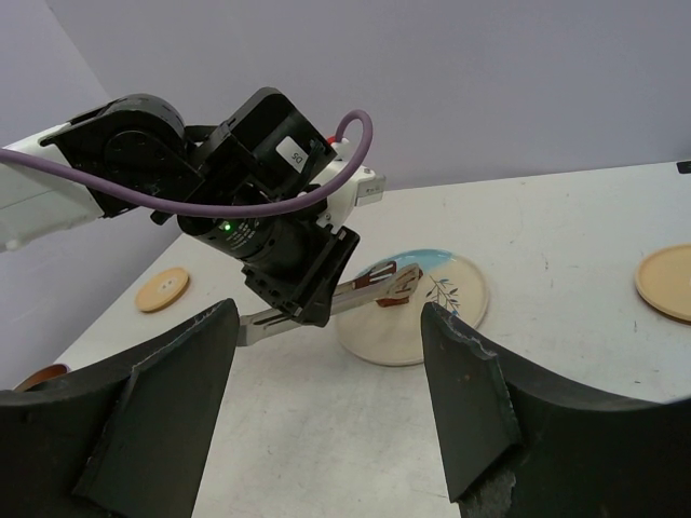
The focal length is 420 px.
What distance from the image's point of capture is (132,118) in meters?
0.258

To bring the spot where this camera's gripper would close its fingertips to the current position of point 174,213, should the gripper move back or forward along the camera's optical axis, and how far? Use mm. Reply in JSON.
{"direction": "forward", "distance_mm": 118}

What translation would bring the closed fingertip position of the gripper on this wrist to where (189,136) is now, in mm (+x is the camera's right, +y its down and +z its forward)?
(-107, -110, 154)

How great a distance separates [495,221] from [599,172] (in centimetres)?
18.8

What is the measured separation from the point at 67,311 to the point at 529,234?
883mm

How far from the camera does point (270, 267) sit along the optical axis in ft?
1.192

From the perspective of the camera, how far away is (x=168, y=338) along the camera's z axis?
10.6 cm

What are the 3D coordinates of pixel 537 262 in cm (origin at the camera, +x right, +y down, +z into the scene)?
(25.5, -0.4, 56.0)

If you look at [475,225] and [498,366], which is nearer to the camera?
[498,366]

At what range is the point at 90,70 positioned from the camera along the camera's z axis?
90.6cm

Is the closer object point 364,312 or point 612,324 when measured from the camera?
point 612,324

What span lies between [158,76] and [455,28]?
60.7cm

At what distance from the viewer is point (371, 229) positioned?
76.0 centimetres

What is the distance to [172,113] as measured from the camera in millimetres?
288

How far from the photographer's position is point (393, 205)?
2.617ft

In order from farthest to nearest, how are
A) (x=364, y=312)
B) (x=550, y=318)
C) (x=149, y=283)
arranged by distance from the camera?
(x=149, y=283), (x=364, y=312), (x=550, y=318)

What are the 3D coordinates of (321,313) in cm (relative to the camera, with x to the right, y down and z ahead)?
(-2.5, 5.0, 43.7)

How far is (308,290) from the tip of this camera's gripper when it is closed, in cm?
24.1

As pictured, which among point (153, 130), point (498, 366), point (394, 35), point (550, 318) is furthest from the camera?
point (394, 35)

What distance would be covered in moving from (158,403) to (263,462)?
1.387 ft

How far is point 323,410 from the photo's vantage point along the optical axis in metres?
0.490

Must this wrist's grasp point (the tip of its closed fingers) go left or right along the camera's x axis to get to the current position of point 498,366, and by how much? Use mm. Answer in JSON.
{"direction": "right", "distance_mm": 38}

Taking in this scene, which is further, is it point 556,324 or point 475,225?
point 475,225

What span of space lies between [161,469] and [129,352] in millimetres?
27

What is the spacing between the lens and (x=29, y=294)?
0.799 m

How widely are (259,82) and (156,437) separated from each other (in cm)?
81.8

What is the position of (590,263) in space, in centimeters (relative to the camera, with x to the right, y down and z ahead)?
(30.7, -0.2, 52.7)
